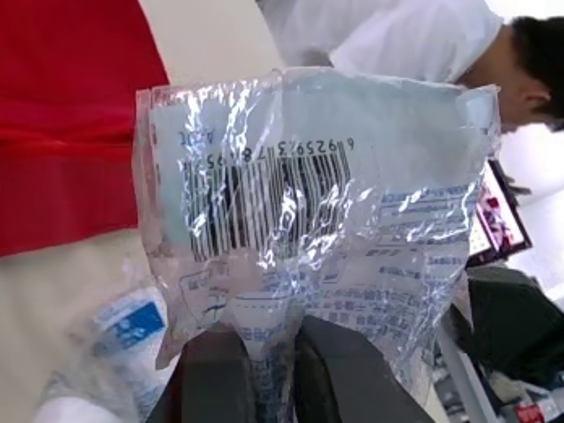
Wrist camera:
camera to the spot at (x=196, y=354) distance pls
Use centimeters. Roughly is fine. approx. 9 cm
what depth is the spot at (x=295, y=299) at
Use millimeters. approx. 101 mm
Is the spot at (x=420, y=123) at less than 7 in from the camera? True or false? true
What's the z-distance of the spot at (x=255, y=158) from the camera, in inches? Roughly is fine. approx. 4 in
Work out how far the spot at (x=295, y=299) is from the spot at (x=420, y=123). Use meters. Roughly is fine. approx. 0.04 m
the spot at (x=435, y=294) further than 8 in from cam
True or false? false
